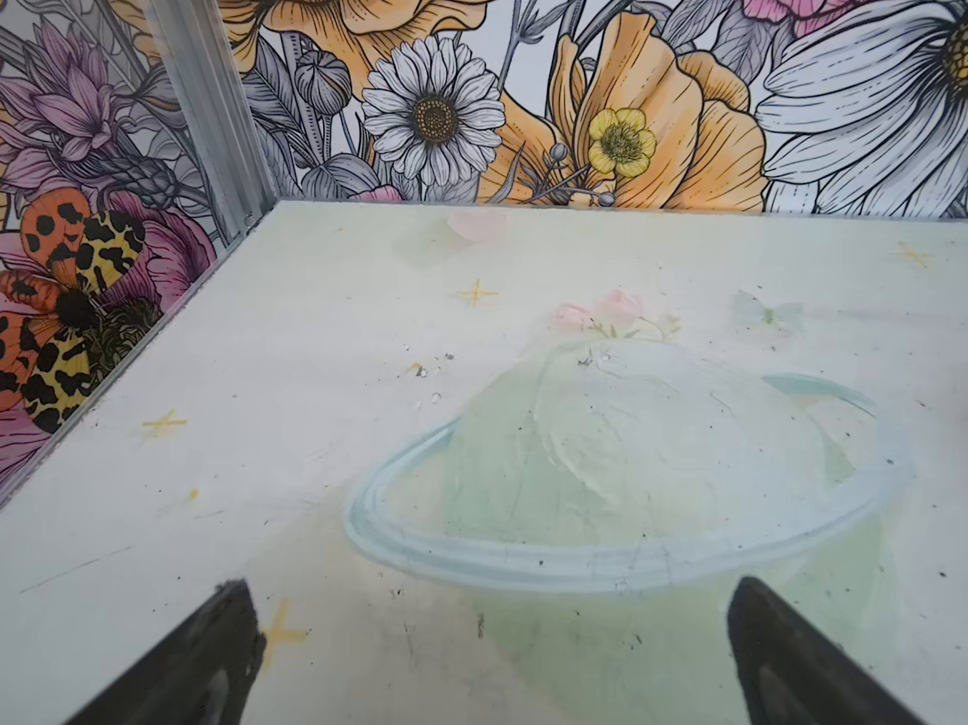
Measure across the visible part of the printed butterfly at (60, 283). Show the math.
Real size ≈ 12.7 cm
Edges: (18, 401), (89, 206)
Size in pixels = sqrt((89 - 18)^2 + (401 - 206)^2) = 208 px
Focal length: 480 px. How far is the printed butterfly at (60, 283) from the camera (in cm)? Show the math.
Distance from the camera = focal length * real size / size in pixels = 480 * 12.7 / 208 = 29.3 cm
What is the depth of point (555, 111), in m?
0.42
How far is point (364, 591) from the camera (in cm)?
19.7
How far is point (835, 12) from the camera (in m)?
0.36
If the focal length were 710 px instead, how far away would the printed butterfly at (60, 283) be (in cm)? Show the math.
Distance from the camera = focal length * real size / size in pixels = 710 * 12.7 / 208 = 43.4 cm
